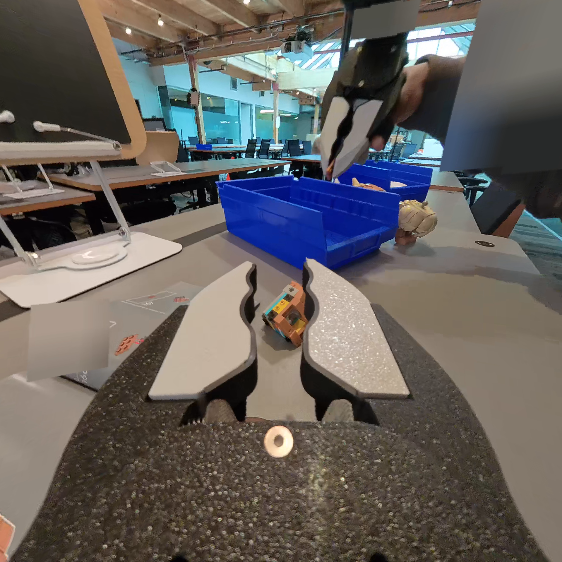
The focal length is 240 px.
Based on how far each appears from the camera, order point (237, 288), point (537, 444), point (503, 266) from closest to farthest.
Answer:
point (237, 288)
point (537, 444)
point (503, 266)

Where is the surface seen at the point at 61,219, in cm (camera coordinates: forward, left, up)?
(132.0, 123.1, 34.5)

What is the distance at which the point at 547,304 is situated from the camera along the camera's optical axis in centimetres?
32.1

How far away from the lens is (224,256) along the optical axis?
420mm

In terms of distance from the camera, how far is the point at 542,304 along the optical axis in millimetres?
320

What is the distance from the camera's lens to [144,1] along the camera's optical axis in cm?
433.0

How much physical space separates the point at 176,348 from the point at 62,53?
1.698ft

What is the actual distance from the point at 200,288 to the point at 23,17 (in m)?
0.42

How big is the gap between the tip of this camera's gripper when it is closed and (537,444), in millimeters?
225

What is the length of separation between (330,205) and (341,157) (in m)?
0.24

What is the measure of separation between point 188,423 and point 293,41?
6.84 m

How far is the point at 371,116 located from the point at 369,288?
21.5 centimetres

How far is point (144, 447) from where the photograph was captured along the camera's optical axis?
0.05 m

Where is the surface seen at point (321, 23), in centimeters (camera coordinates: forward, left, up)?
(485.3, -82.8, 529.2)

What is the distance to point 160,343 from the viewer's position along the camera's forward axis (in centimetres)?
7.7

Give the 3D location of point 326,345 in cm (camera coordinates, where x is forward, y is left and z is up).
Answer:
(7.6, -1.5, -2.1)

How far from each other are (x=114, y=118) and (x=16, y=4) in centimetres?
13.7

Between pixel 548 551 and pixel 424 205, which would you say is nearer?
pixel 548 551

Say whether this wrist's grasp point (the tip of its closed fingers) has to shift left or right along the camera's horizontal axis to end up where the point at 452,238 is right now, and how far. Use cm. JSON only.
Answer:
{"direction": "right", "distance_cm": 39.0}

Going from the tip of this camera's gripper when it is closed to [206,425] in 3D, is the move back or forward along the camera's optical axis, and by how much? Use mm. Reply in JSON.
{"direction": "back", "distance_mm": 91}

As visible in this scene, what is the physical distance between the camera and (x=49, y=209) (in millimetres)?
1271

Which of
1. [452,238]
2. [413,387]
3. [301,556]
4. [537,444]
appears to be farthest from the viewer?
[452,238]

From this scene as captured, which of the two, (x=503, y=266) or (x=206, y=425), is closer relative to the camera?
(x=206, y=425)

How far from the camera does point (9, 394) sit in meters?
0.17

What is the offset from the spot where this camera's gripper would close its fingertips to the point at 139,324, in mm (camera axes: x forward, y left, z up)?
(64, 124, -48)

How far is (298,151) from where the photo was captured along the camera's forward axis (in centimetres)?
468.5
